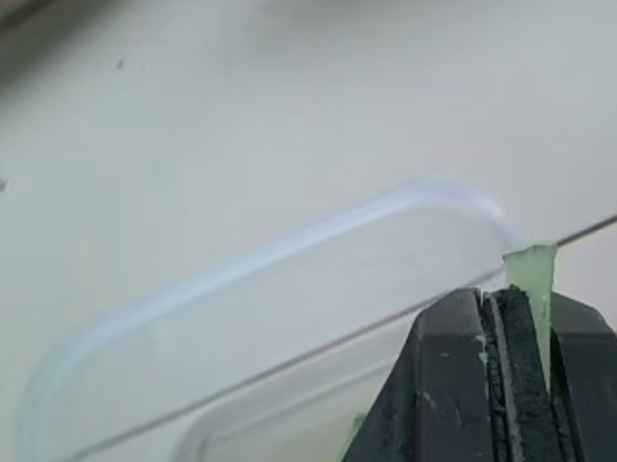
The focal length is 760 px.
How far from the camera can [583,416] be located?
0.065 meters

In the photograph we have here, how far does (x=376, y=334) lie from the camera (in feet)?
0.691

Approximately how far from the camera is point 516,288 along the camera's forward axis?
0.084 meters

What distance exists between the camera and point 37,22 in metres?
0.333

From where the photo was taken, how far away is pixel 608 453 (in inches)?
2.42

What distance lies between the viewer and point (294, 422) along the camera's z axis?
209 millimetres

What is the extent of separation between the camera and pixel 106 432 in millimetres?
231
